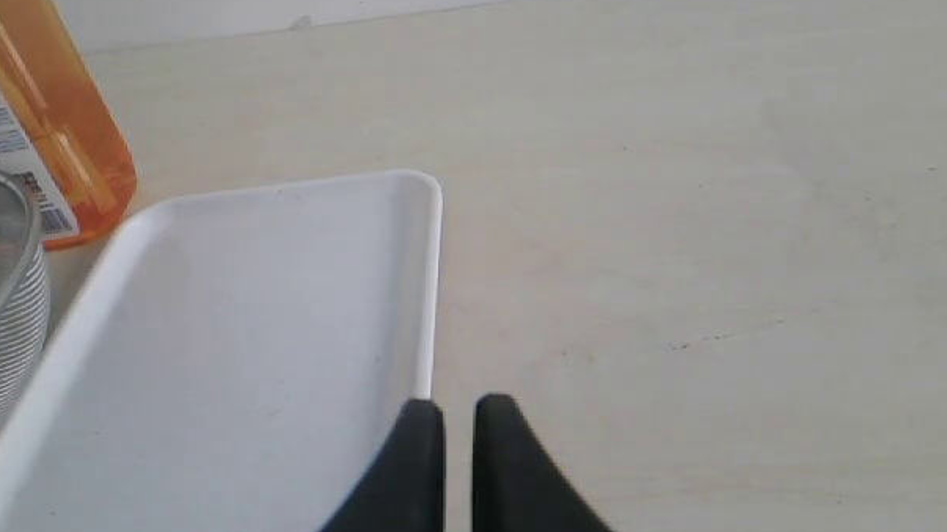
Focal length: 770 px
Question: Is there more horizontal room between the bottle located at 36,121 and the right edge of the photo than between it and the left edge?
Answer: yes

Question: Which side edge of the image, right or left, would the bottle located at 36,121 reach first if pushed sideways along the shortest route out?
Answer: left

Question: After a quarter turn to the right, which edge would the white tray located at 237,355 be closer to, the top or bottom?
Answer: top

